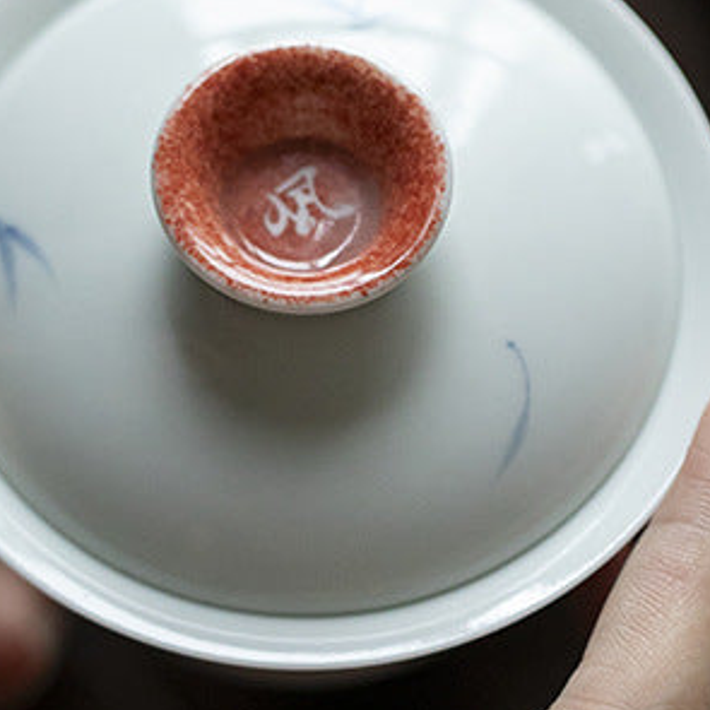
6.4 centimetres wide hole, the coral glazed lid knob near (302, 179) pass or not
(yes/no)
=> Yes.
Depth to the coral glazed lid knob near (302, 179), please. Report lengths in cm. No need to be exact.
=> 27 centimetres, roughly.
